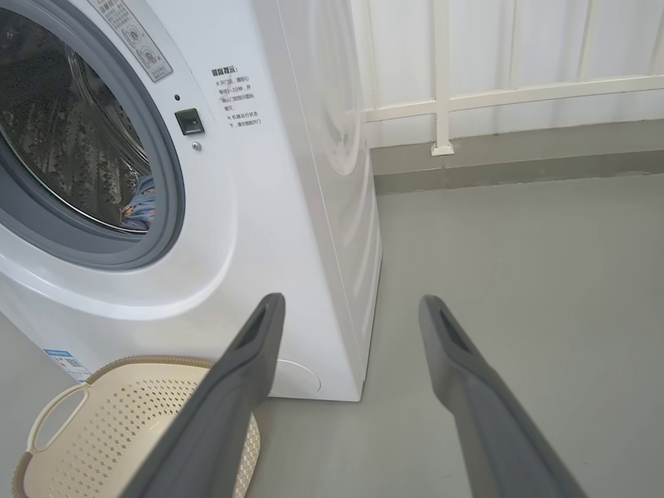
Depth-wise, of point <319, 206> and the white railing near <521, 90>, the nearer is point <319, 206>.
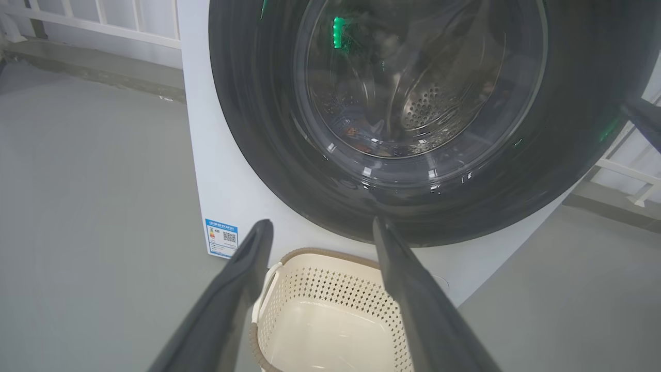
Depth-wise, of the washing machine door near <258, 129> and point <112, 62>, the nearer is the washing machine door near <258, 129>.
